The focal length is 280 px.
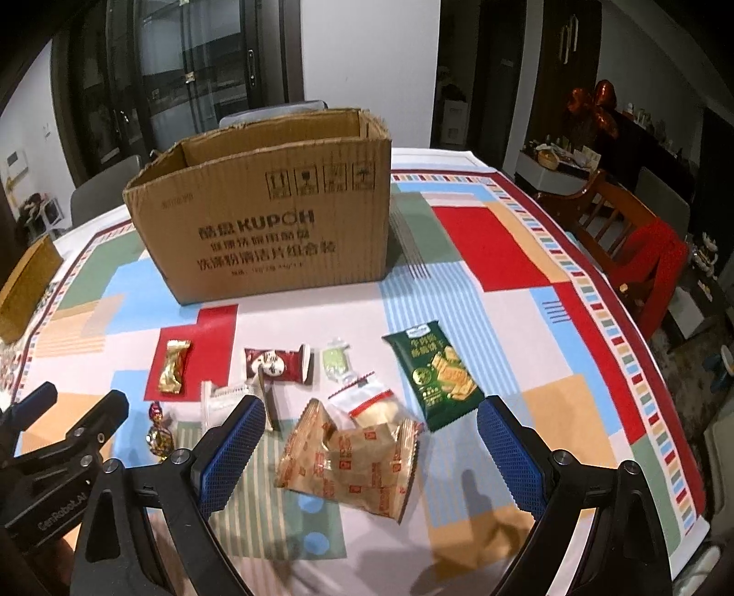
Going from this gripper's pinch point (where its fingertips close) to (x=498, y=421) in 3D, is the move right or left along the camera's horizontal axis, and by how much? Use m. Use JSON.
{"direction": "right", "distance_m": 0.045}

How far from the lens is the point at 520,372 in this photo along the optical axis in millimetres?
222

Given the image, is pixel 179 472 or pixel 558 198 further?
pixel 558 198

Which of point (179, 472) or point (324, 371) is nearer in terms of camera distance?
point (179, 472)

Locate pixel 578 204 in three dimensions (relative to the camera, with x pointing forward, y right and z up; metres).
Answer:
(0.578, 0.567, 0.305)

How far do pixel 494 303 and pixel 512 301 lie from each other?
2.2 centimetres

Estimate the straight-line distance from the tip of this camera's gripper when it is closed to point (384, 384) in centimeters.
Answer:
8.9

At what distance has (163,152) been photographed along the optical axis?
1068 mm

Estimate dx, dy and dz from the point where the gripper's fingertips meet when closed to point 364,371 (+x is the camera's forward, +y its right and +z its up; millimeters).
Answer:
(95, -7, -8)

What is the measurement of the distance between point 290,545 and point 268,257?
23.2 cm

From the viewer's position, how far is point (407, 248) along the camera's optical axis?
1.075ft

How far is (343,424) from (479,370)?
0.120m

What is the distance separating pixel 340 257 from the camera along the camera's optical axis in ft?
0.833

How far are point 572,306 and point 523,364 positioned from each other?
12.0 centimetres

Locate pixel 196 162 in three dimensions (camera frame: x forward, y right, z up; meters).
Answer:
(0.264, -0.218, 0.190)

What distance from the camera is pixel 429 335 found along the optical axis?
23.4cm

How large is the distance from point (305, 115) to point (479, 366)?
318mm

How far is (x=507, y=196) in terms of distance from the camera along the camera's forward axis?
17.62 inches

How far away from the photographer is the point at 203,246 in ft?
0.700

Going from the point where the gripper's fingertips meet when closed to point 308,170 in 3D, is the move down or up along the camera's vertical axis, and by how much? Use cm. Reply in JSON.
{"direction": "up", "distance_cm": 14.1}

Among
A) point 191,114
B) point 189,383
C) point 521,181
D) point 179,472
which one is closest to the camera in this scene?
point 179,472

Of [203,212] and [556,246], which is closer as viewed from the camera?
[203,212]

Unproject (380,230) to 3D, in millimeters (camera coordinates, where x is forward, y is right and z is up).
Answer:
(237, 8, 73)

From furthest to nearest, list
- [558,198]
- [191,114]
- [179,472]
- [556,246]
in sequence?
1. [191,114]
2. [558,198]
3. [556,246]
4. [179,472]

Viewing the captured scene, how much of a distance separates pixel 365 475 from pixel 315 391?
8.4 cm

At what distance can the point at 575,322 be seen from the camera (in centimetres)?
25.7

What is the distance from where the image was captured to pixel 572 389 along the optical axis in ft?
0.679
